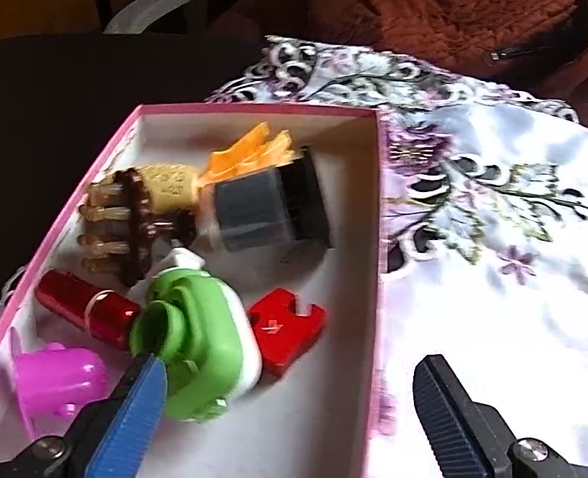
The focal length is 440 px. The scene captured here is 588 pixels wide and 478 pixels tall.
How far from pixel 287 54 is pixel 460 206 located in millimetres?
222

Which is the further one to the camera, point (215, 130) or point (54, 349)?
point (215, 130)

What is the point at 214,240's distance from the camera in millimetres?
233

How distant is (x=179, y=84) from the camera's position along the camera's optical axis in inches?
16.22

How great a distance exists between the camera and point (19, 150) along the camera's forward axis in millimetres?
362

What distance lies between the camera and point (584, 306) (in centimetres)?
22.5

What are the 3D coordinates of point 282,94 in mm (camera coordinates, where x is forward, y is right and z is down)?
(374, -10, -127)

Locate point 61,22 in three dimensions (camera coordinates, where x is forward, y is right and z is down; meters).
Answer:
(0.968, -0.625, -0.587)

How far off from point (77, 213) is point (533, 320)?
0.286 meters

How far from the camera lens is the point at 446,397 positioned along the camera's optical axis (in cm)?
9.2

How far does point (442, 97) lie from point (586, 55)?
0.966 feet

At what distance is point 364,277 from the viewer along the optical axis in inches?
9.37

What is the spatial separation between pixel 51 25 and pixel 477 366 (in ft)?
3.997

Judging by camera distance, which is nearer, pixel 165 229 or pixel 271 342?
pixel 271 342

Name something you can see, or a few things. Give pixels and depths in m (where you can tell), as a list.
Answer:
- red cylinder [83,303]: 0.210 m
- rust-brown jacket [471,21]: 0.565 m
- grey jar [260,206]: 0.225 m
- pink-rimmed box [367,335]

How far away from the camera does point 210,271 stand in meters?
0.248

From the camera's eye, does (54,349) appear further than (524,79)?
No

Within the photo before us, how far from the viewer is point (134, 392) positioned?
9.5 centimetres
